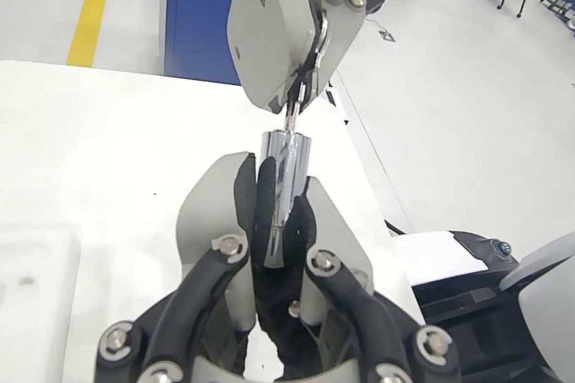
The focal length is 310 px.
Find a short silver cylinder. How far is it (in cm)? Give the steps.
Location: (287, 148)
Opposite edges: (273, 267), (287, 132)
Span in pixels = sqrt((287 - 273)^2 + (267 - 132)^2) = 136 px
Physical span ≈ 4.8 cm
Depth = focal length * physical span / span in pixels = 310 * 4.8 / 136 = 10.9 cm
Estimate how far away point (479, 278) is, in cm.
79.7
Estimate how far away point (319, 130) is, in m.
0.56
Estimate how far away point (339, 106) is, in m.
1.60
